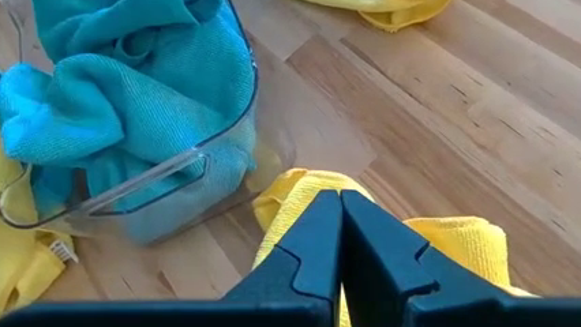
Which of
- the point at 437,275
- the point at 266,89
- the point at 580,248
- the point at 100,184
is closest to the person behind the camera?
the point at 437,275

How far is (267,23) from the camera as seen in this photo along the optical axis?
0.389m

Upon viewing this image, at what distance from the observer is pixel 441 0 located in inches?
12.54

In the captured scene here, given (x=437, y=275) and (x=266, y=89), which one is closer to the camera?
(x=437, y=275)

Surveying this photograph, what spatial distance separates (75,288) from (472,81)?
335mm

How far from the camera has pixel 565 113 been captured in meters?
0.285

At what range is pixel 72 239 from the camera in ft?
1.190

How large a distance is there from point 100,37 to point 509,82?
0.983ft

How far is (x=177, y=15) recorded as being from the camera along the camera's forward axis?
303mm

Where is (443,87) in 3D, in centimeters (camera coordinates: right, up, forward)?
(11.2, 5.5, 31.7)

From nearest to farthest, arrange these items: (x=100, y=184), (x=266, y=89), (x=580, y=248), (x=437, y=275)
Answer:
(x=437, y=275), (x=580, y=248), (x=100, y=184), (x=266, y=89)

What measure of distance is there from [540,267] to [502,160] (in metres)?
0.070

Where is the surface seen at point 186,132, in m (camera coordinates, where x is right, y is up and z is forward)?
(-0.071, 0.021, 0.302)

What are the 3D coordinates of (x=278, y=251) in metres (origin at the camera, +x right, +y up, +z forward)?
(-0.002, -0.014, 0.072)

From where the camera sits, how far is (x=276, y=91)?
36.0 cm

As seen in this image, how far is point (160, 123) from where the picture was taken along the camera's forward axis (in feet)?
0.987

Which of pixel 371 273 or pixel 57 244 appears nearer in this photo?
pixel 371 273

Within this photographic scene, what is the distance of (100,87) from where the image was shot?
30.8cm

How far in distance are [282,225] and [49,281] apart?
19.8 cm

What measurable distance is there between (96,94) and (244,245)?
14.8 cm

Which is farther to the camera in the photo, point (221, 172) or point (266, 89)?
point (266, 89)

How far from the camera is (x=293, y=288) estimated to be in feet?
0.202

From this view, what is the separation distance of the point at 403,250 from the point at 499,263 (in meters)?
0.197
